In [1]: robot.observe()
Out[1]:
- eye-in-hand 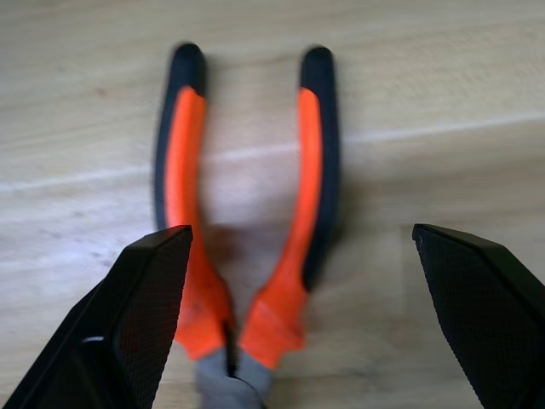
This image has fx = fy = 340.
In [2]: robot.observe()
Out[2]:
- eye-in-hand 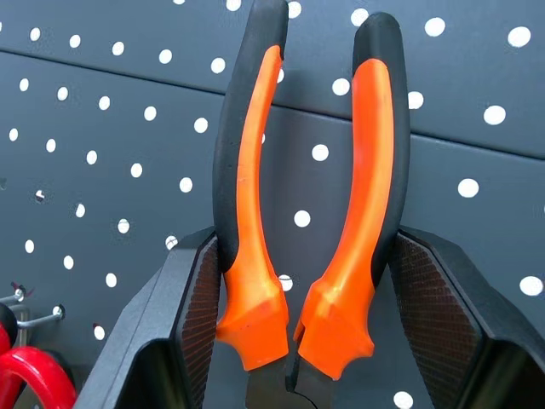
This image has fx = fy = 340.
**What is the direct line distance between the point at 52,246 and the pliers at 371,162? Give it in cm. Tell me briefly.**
Roughly 14.6 centimetres in a straight line.

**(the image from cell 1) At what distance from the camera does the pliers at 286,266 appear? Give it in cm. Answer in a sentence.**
The pliers at 286,266 sit about 11.3 centimetres away.

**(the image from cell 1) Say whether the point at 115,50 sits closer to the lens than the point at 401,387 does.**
No

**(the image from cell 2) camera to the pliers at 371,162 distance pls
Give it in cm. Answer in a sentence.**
The depth is 8.9 centimetres.

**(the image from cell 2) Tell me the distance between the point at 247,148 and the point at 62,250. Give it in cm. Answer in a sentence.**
That's roughly 11.5 centimetres.

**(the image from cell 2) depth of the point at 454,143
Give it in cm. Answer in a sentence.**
It's 10.8 centimetres away.

